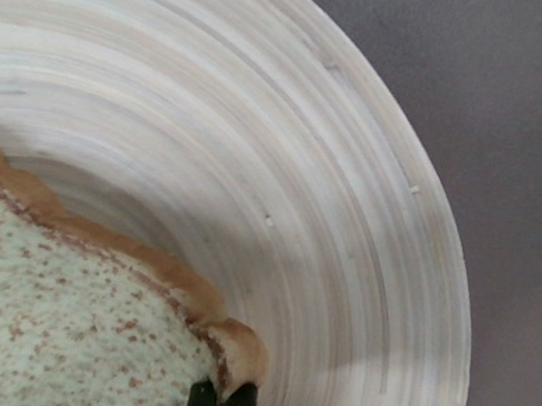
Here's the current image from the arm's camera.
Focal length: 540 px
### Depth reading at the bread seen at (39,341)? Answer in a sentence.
The bread seen at (39,341) has a depth from the camera of 16.9 cm.

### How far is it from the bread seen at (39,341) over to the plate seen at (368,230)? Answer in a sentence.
A string stretched from the bread seen at (39,341) to the plate seen at (368,230) would measure 10.9 cm.

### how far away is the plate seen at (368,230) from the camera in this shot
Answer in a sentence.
From where the picture was taken, the plate seen at (368,230) is about 16.3 cm away.

